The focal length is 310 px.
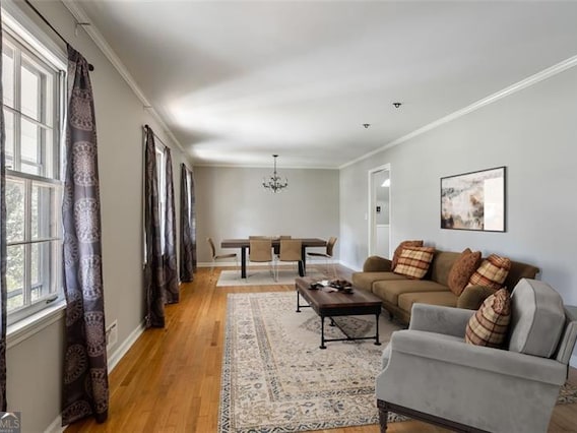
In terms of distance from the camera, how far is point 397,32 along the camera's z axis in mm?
2227

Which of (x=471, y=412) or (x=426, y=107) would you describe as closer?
(x=471, y=412)

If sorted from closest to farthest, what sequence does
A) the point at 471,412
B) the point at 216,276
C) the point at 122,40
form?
the point at 471,412 < the point at 122,40 < the point at 216,276

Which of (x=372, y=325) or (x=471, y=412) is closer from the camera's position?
(x=471, y=412)

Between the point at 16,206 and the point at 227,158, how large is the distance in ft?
18.6

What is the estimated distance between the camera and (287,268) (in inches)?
290

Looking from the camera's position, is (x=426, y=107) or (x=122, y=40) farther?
(x=426, y=107)

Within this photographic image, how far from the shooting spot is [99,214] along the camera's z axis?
6.62 ft

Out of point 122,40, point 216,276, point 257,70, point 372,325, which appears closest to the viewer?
point 122,40

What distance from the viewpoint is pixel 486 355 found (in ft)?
5.25

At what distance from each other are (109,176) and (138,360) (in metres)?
1.63

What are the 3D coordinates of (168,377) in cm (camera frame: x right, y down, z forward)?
(-96, 128, 247)

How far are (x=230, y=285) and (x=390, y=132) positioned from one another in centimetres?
380

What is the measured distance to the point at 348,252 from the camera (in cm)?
797

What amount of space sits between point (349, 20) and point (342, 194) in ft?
21.0

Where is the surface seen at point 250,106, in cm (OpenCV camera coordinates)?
(-45, -130, 368)

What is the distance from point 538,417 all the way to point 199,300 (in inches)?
162

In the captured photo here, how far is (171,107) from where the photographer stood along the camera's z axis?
12.3 ft

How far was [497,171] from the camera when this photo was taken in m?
3.45

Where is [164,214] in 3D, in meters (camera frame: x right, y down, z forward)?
(-1.75, -0.02, 4.38)

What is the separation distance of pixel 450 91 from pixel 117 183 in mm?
3420

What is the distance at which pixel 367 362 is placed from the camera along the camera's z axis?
8.97ft

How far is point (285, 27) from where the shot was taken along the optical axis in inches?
85.3
